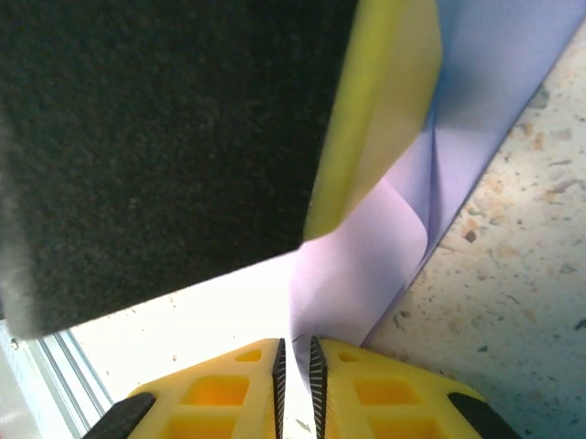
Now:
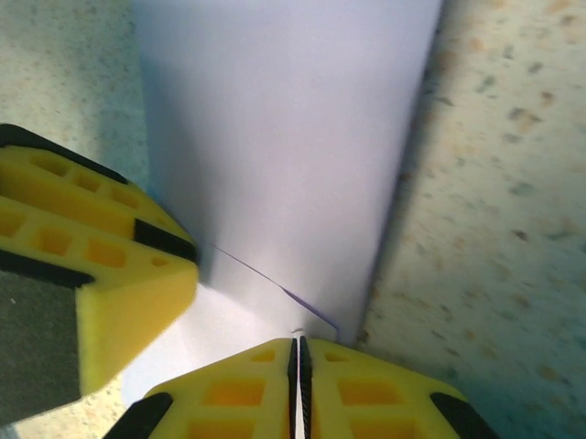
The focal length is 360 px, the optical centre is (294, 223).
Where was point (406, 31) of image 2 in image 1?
out of view
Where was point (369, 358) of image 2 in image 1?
on the gripper
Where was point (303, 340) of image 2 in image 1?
on the gripper
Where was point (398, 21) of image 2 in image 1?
out of view
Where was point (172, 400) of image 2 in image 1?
on the gripper
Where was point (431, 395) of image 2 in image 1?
on the gripper
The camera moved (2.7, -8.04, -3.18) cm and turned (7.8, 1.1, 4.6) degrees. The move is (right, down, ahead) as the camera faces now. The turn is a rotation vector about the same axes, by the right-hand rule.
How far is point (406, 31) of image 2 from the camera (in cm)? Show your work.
In image 1: out of view, so can't triangulate
Estimated depth ~ 7.3 cm
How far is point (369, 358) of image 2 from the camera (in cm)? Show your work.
In image 1: it moves with the camera, so can't triangulate
Estimated depth ~ 7.6 cm
